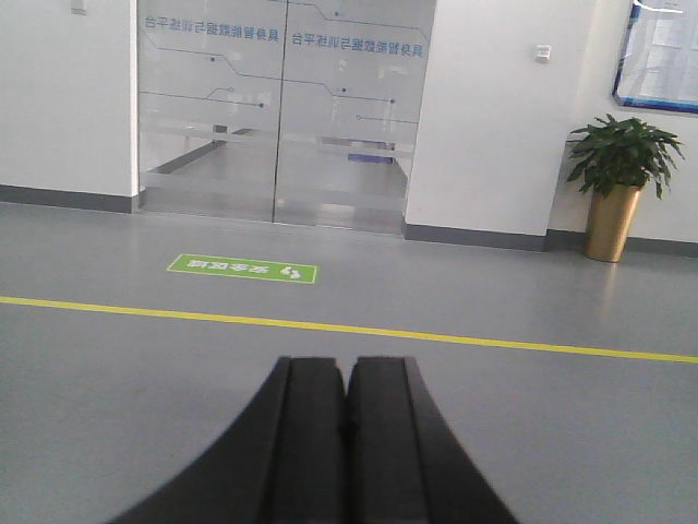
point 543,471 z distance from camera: 1.49 m
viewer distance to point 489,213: 3.51 m
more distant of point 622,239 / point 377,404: point 622,239
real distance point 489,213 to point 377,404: 3.54 m
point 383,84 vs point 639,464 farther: point 383,84
